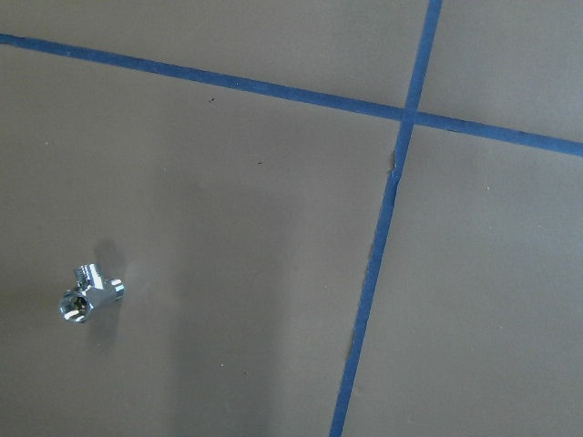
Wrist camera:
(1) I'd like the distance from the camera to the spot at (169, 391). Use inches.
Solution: Approximately 14.4 in.
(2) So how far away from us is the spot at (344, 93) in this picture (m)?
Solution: The camera is 0.337 m from the spot at (344, 93).
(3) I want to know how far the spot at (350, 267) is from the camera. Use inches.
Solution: Around 13.6 in.
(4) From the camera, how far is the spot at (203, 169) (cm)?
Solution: The camera is 35.0 cm from the spot at (203, 169).
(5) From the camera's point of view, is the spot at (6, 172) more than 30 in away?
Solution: no
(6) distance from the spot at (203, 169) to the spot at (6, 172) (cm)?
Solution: Around 17.5 cm, point to point.
